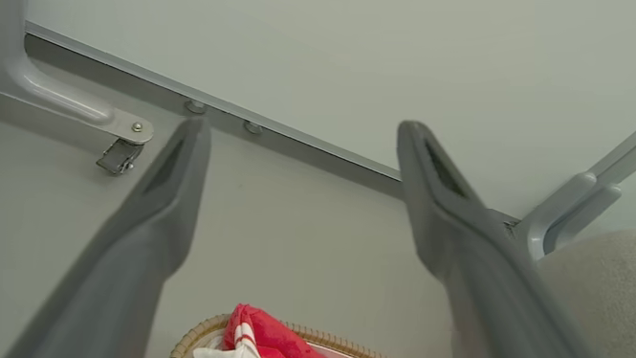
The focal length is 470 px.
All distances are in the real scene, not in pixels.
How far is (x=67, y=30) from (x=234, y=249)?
16.01 inches

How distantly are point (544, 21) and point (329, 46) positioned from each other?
0.305 metres

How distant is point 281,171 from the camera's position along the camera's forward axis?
2.722 feet

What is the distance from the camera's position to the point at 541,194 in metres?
0.908

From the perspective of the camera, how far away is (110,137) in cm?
68.1

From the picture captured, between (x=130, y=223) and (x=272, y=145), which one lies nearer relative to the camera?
(x=130, y=223)

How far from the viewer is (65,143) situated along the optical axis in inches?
25.28

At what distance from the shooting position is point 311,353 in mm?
482

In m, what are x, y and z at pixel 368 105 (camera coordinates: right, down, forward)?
(0.084, -0.120, 0.750)

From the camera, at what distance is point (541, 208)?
0.927 m

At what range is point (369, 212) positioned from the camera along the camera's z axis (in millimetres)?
874

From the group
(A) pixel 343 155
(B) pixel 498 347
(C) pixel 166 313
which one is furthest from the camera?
(A) pixel 343 155

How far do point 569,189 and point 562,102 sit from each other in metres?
0.204

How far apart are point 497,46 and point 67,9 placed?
0.628m

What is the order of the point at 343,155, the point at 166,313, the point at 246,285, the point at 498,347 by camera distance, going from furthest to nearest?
the point at 343,155
the point at 246,285
the point at 166,313
the point at 498,347

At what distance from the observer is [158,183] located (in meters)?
0.086

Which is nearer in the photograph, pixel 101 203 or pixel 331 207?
pixel 101 203

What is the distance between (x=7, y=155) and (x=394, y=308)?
0.603 metres

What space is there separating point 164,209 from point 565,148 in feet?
2.872

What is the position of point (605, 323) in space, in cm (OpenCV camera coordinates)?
(32.1, 15.8, 55.4)

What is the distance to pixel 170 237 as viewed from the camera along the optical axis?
0.080 metres

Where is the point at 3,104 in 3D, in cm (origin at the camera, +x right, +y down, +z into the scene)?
(-45.0, -10.4, 62.6)

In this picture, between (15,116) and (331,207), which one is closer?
(15,116)
